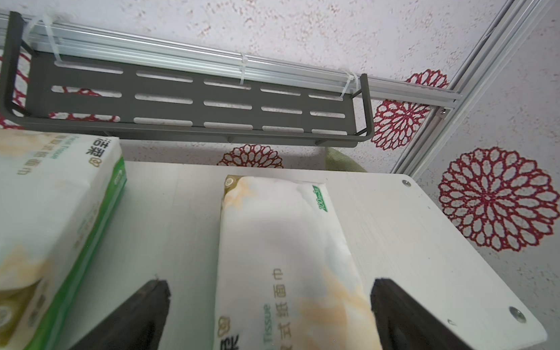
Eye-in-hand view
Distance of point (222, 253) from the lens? About 13 centimeters from the camera.
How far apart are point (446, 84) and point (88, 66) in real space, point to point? Best guess: 61 centimeters.
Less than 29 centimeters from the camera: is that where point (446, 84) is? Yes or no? no
